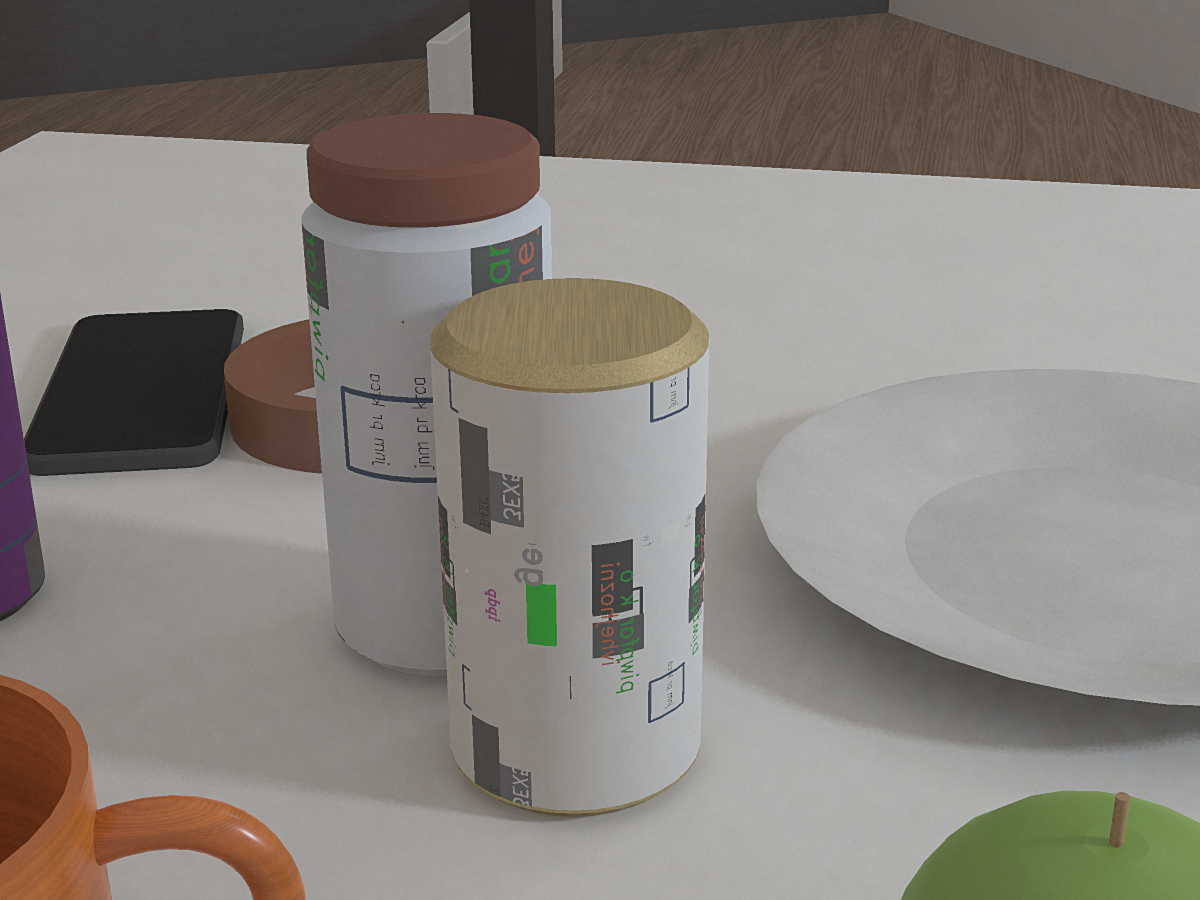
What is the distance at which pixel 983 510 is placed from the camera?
579 millimetres

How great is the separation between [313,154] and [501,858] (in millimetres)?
184

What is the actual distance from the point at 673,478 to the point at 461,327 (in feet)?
0.199

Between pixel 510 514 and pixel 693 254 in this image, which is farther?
pixel 693 254

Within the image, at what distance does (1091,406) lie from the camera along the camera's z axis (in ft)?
2.066

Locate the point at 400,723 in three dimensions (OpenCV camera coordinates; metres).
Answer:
(-0.054, 0.075, 0.475)

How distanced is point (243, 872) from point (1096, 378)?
1.350 ft

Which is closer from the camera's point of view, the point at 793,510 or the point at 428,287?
the point at 428,287

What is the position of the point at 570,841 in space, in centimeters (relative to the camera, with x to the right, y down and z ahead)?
(-0.7, 9.6, 42.8)

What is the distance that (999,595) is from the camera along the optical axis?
0.528 meters

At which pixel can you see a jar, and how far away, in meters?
[373,320], 0.447 meters

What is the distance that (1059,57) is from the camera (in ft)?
12.647

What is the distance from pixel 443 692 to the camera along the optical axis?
489mm

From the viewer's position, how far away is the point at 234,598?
0.537 meters

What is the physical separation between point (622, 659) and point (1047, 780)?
0.120m

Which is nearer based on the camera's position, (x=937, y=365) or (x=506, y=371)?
(x=506, y=371)

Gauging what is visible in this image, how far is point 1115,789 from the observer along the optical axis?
0.446 m

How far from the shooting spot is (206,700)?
486 millimetres
